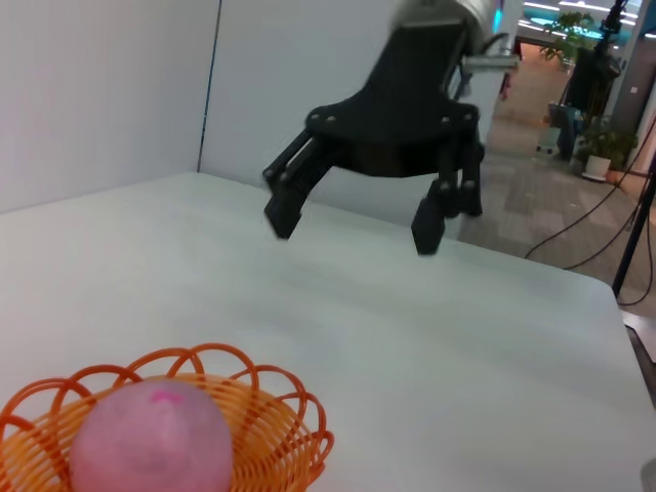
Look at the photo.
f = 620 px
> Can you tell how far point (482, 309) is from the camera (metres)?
roughly 0.570 metres
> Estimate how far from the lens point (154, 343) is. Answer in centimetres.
roughly 40.1 centimetres
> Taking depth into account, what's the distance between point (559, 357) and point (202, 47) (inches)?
roughly 22.9 inches
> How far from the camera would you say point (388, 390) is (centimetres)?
roughly 40.1 centimetres
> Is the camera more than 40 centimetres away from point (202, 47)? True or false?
true
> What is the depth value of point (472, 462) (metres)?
roughly 0.344 metres
